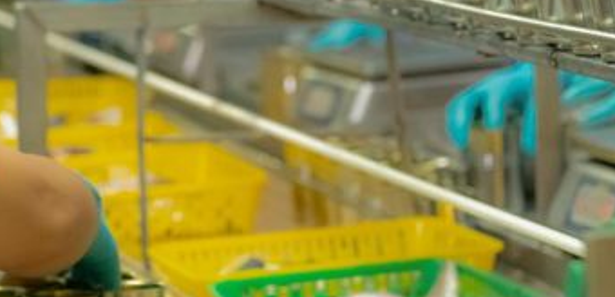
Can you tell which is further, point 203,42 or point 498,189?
point 203,42

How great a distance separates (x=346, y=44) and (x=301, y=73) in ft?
0.72

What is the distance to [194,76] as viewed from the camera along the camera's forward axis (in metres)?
4.47

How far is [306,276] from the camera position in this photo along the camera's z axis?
279 cm

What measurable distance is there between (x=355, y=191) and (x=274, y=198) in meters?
0.52

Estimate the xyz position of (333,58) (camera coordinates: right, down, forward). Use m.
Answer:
(0.06, -0.19, 3.97)

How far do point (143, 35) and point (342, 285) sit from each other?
55 cm

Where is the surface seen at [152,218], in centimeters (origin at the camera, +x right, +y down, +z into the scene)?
(-28, 13, 329)

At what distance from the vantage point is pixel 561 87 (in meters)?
3.17

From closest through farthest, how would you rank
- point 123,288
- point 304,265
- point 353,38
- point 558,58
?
point 558,58 → point 123,288 → point 304,265 → point 353,38

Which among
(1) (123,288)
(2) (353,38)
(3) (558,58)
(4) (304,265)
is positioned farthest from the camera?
(2) (353,38)

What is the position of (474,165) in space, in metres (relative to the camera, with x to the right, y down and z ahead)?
(0.29, 0.03, 3.21)

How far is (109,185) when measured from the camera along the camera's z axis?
136 inches

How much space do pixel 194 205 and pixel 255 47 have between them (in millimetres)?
1495

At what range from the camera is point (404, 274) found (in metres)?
2.85

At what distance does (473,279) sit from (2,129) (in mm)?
1560

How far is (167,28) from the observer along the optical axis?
3.02 m

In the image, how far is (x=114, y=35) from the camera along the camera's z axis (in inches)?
202

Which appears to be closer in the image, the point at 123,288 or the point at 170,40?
the point at 123,288

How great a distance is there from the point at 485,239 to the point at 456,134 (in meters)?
0.33

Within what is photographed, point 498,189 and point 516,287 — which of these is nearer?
point 516,287

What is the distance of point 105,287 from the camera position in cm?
247

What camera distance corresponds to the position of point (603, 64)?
6.40 ft
